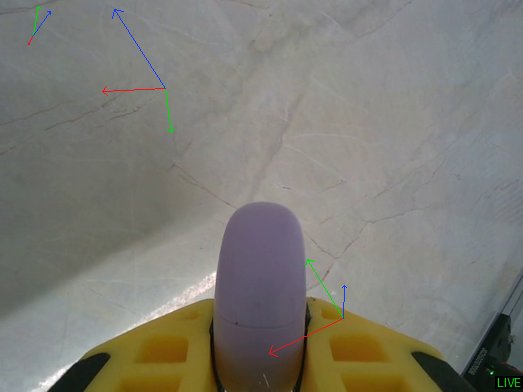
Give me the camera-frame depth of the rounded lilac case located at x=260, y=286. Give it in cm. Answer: 6.3 centimetres
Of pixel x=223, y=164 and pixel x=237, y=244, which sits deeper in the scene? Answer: Pixel x=223, y=164
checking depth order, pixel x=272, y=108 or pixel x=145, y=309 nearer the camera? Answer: Pixel x=145, y=309
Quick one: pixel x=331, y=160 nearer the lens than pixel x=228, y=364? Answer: No
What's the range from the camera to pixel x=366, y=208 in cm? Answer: 20.4 centimetres
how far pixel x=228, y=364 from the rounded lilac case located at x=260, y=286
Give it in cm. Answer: 1.8 centimetres
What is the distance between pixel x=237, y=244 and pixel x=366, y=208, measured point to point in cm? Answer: 15.5 centimetres
